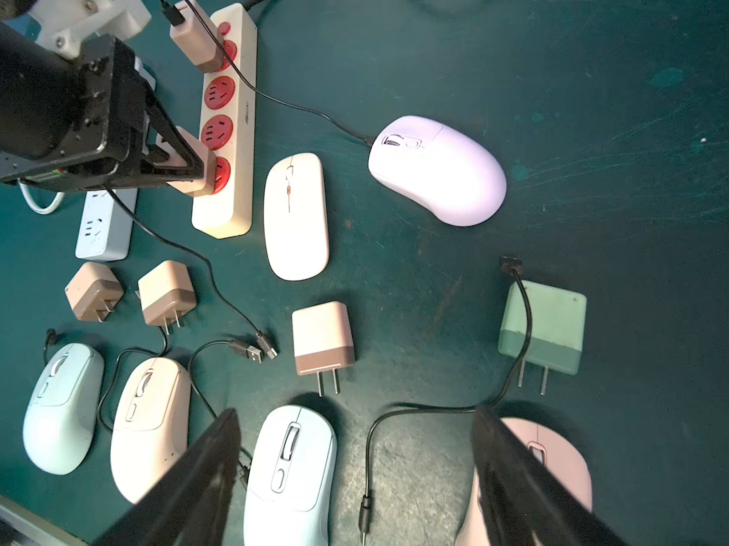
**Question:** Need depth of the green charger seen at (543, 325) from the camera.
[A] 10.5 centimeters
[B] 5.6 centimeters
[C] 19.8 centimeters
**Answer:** [C] 19.8 centimeters

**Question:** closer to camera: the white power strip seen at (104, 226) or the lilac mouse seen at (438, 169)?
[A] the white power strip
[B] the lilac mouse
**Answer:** [B] the lilac mouse

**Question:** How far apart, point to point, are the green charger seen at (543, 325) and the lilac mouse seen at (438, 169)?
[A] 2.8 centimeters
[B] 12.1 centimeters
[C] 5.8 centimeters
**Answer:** [B] 12.1 centimeters

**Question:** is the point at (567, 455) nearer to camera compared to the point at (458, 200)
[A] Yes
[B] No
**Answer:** [A] Yes

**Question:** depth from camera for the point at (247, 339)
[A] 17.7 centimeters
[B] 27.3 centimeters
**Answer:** [B] 27.3 centimeters

